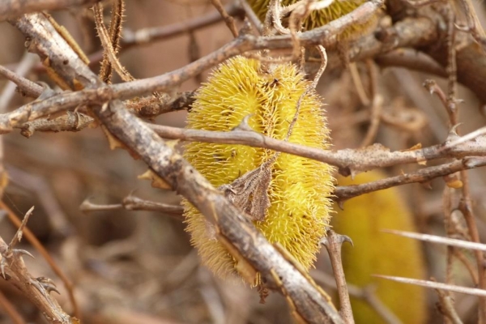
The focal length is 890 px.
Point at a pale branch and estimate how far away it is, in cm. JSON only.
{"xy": [135, 206], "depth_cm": 29.8}
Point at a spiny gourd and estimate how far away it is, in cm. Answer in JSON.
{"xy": [286, 172], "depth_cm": 25.2}
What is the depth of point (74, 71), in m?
0.23
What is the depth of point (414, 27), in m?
0.33
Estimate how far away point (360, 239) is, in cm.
38.0
